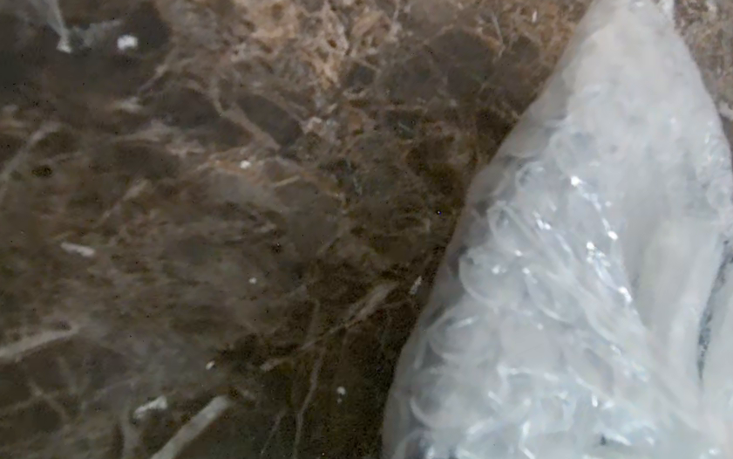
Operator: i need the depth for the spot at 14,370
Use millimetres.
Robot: 96
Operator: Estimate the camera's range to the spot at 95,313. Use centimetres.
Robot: 10.0
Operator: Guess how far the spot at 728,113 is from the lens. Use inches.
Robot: 7.5
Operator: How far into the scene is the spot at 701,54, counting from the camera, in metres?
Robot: 0.179
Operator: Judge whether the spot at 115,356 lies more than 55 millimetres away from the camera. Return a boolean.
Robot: True
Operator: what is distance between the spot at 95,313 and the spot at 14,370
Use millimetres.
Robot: 13
